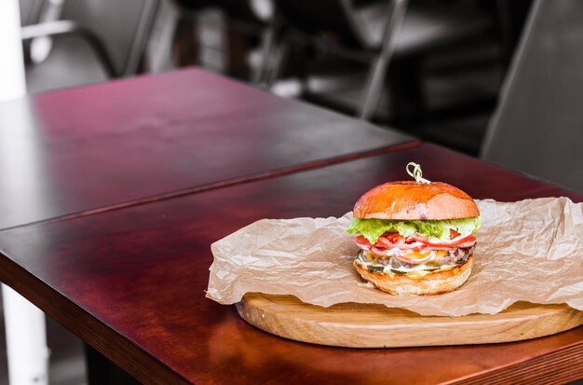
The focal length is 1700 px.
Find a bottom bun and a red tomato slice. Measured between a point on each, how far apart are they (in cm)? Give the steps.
Bottom bun: pixel (419, 283), depth ~ 147.9 cm
Red tomato slice: pixel (446, 242), depth ~ 149.1 cm
Offset in the image plane ~ 4.3 cm
Depth offset = 149.1 - 147.9 = 1.2 cm
Straight-line distance = sqrt(offset in the image plane**2 + depth offset**2) = sqrt(4.3**2 + 1.2**2) = 4.5 cm
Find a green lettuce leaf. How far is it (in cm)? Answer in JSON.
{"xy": [413, 227], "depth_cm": 149.9}
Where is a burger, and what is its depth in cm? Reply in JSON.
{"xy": [415, 237], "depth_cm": 149.4}
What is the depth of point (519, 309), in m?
1.464
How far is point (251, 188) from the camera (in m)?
1.942
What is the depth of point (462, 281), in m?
1.500
